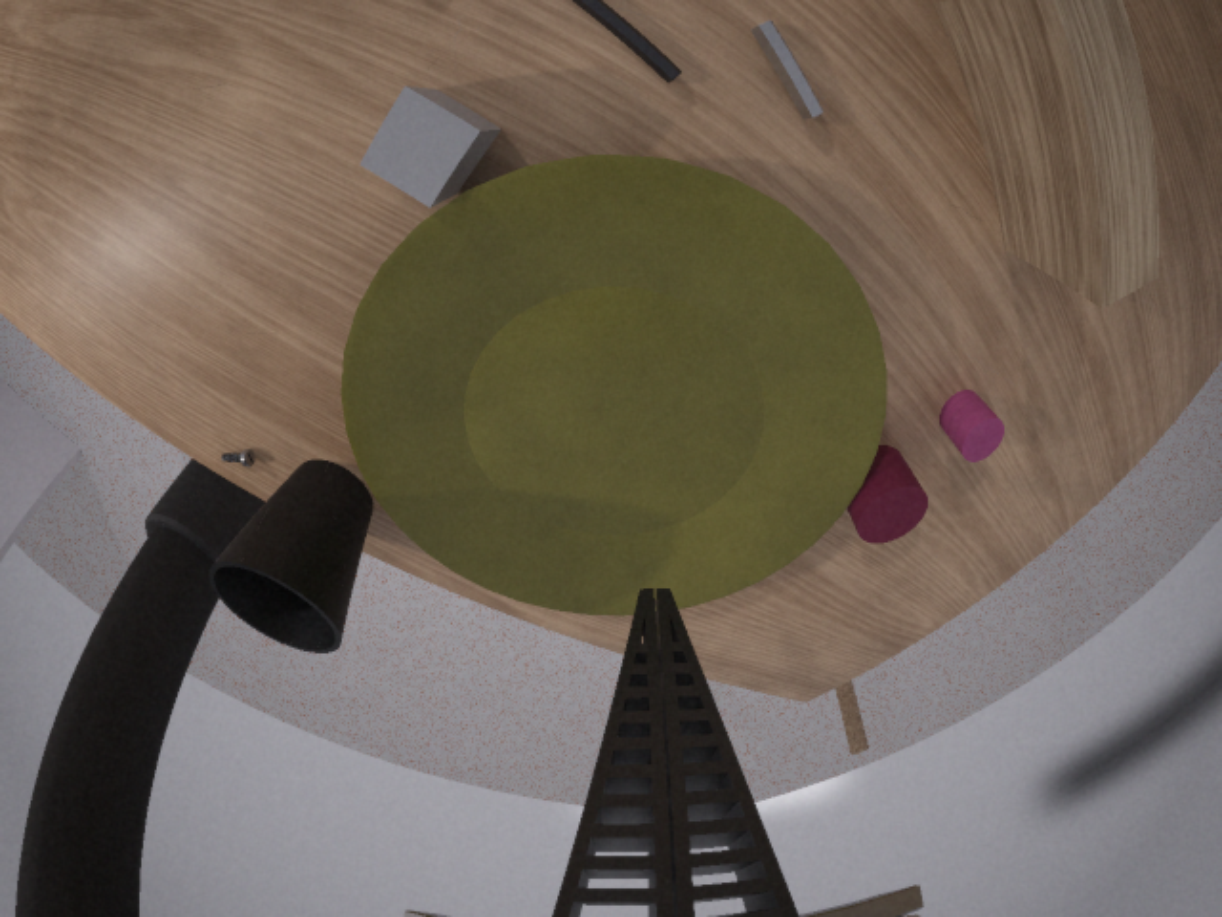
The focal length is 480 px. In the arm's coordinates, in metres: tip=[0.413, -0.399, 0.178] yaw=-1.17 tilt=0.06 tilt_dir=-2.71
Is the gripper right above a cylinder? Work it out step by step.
Cylinder: at (888, 499)
Where the gripper would land: (643, 430)
Error right in the image ≈ 0.109 m
Error up in the image ≈ -0.018 m
Image right, in the arm's axes = (cos(yaw), sin(yaw)) = (cos(-1.17), sin(-1.17)) = (0.390, -0.921)
Image up, in the arm's axes = (-sin(yaw), cos(yaw)) = (0.921, 0.390)
Move = error right × image right + error up × image up = 0.109 × (0.390, -0.921) + (-0.018) × (0.921, 0.390) = (0.026, -0.107) m
Goal = tip + move = (0.413, -0.399) + (0.026, -0.107) = (0.439, -0.506) m
Distance to move = √(0.026² + (-0.107)²) = 0.110 m
Lined up (within 0.02 m)? 0.110 ≥ 0.02, so no
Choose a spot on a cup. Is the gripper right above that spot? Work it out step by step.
Cup: at (298, 556)
Where the gripper would land: (643, 430)
Error right in the image ≈ -0.142 m
Error up in the image ≈ -0.018 m
Image right, in the arm's axes = (cos(yaw), sin(yaw)) = (cos(-1.17), sin(-1.17)) = (0.390, -0.921)
Image up, in the arm's axes = (-sin(yaw), cos(yaw)) = (0.921, 0.390)
Move = error right × image right + error up × image up = -0.142 × (0.390, -0.921) + (-0.018) × (0.921, 0.390) = (-0.072, 0.124) m
Goal = tip + move = (0.413, -0.399) + (-0.072, 0.124) = (0.341, -0.275) m
Distance to move = √((-0.072)² + 0.124²) = 0.143 m
Lined up (within 0.02 m)? 0.143 ≥ 0.02, so no
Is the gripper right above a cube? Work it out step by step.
Cube: at (428, 144)
Where the gripper would land: (643, 430)
Error right in the image ≈ -0.062 m
Error up in the image ≈ 0.118 m
Image right, in the arm's axes = (cos(yaw), sin(yaw)) = (cos(-1.17), sin(-1.17)) = (0.390, -0.921)
Image up, in the arm's axes = (-sin(yaw), cos(yaw)) = (0.921, 0.390)
Move = error right × image right + error up × image up = -0.062 × (0.390, -0.921) + 0.118 × (0.921, 0.390) = (0.084, 0.103) m
Goal = tip + move = (0.413, -0.399) + (0.084, 0.103) = (0.497, -0.296) m
Distance to move = √(0.084² + 0.103²) = 0.133 m
Lined up (within 0.02 m)? 0.133 ≥ 0.02, so no
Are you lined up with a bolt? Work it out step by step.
Bolt: at (243, 455)
Where the gripper would land: (643, 430)
Error right in the image ≈ -0.209 m
Error up in the image ≈ -0.008 m
Image right, in the arm's axes = (cos(yaw), sin(yaw)) = (cos(-1.17), sin(-1.17)) = (0.390, -0.921)
Image up, in the arm's axes = (-sin(yaw), cos(yaw)) = (0.921, 0.390)
Move = error right × image right + error up × image up = -0.209 × (0.390, -0.921) + (-0.008) × (0.921, 0.390) = (-0.089, 0.189) m
Goal = tip + move = (0.413, -0.399) + (-0.089, 0.189) = (0.324, -0.210) m
Distance to move = √((-0.089)² + 0.189²) = 0.209 m
Lined up (within 0.02 m)? 0.209 ≥ 0.02, so no
